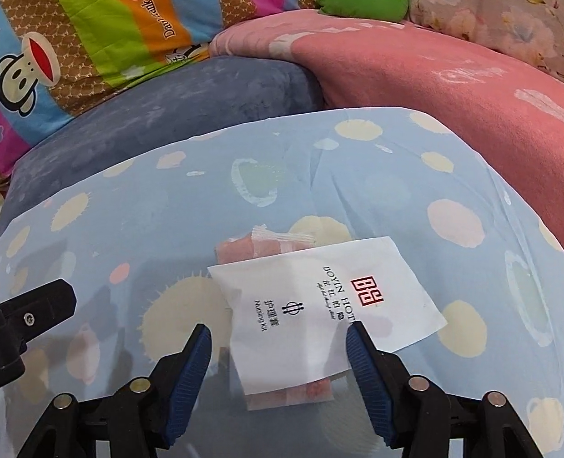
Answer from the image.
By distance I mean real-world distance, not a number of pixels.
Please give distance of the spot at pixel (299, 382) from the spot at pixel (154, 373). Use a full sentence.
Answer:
The Euclidean distance from the spot at pixel (299, 382) to the spot at pixel (154, 373) measures 6.0 centimetres.
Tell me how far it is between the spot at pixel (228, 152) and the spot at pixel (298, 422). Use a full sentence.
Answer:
Measured in 3D, the distance from the spot at pixel (228, 152) to the spot at pixel (298, 422) is 23.9 centimetres.
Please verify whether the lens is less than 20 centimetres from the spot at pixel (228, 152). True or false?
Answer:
false
